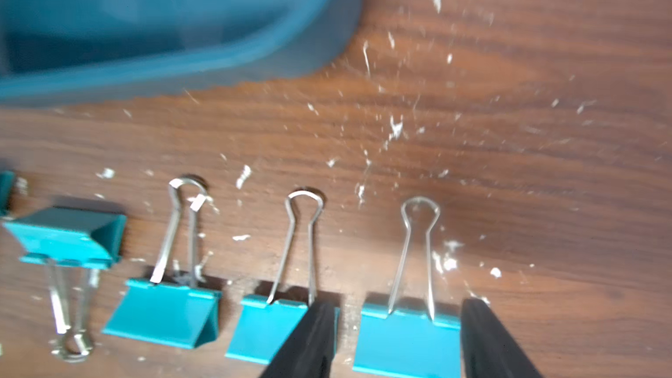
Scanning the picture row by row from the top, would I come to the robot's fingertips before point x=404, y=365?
Yes.
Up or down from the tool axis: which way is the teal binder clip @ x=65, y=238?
Down.
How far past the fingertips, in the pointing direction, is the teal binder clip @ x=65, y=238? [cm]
6.0 centimeters.
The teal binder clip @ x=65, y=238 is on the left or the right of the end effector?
Left.
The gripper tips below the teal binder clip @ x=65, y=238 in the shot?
Yes.
